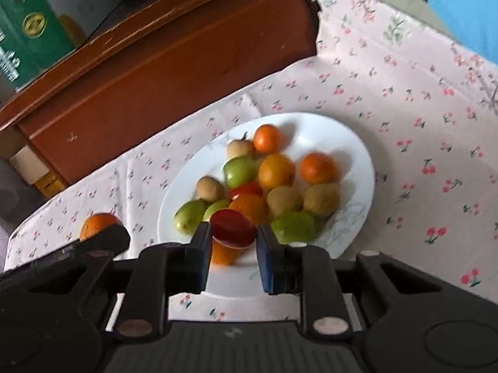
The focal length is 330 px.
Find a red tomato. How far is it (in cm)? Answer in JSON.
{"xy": [253, 187], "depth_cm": 28.7}
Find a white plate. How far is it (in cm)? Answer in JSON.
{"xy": [309, 133], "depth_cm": 32.2}
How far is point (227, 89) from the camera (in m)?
0.445
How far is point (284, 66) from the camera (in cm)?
44.4
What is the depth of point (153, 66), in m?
0.401
